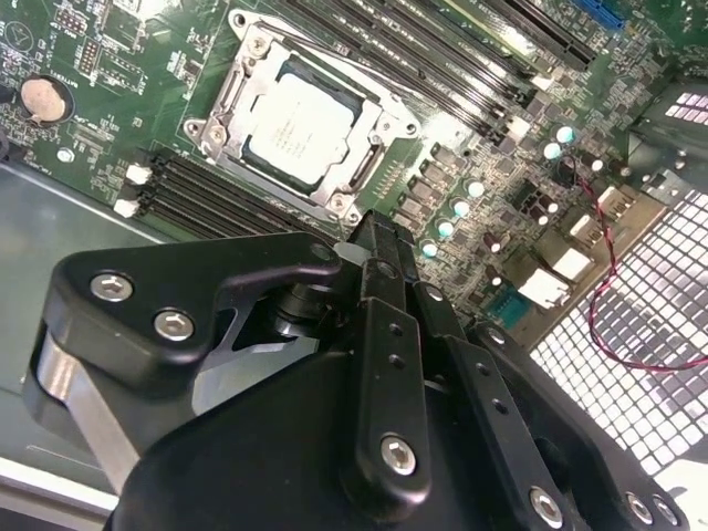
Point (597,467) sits 0.09 meters from the camera.
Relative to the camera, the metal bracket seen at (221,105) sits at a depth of 0.21 meters.
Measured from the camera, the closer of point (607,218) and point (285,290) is point (285,290).
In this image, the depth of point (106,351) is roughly 0.07 meters.
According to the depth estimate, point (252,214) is 0.24 meters from the camera.
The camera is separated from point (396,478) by 0.06 meters.
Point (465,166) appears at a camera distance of 0.23 meters.
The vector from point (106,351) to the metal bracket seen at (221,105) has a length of 0.17 meters.
